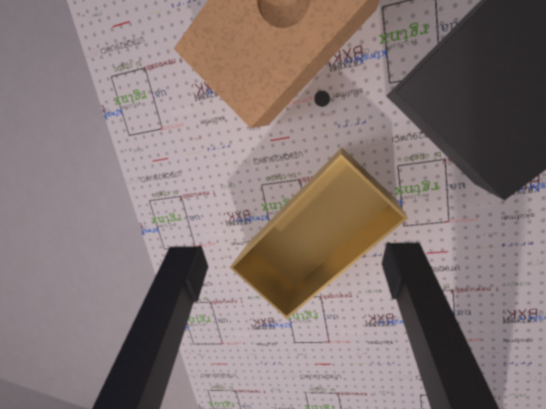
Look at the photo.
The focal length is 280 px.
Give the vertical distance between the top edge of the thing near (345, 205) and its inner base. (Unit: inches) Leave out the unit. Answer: 2.5
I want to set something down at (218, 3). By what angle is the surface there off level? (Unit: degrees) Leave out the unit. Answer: 0
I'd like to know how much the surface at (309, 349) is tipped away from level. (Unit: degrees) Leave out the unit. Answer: 0
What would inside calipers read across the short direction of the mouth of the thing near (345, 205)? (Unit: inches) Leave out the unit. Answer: 3.6
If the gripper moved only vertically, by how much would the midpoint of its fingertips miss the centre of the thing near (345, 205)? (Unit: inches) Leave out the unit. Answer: 3.2
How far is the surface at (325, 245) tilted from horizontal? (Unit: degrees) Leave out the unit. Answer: 0
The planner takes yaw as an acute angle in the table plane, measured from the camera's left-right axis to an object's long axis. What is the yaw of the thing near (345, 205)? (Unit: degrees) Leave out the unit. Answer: 49
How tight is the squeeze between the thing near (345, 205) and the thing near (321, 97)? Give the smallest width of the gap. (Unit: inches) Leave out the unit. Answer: 2.1
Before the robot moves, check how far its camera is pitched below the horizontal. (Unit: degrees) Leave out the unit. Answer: 67
